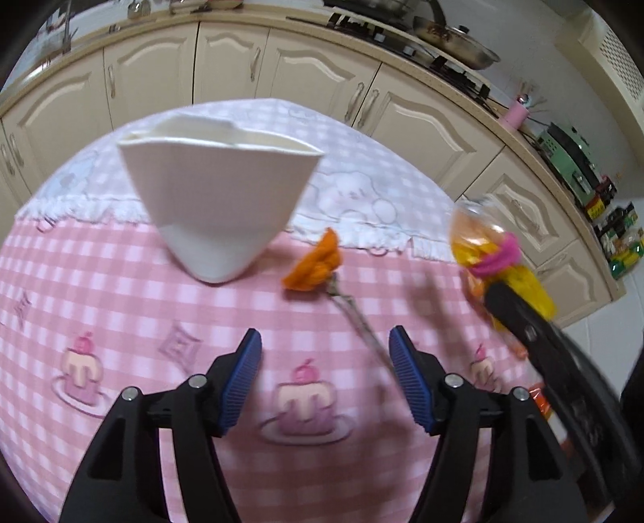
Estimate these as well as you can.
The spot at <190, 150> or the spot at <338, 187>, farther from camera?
spot at <338, 187>
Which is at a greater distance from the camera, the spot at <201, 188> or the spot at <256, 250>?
spot at <256, 250>
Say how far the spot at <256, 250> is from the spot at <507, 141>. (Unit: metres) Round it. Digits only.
0.70
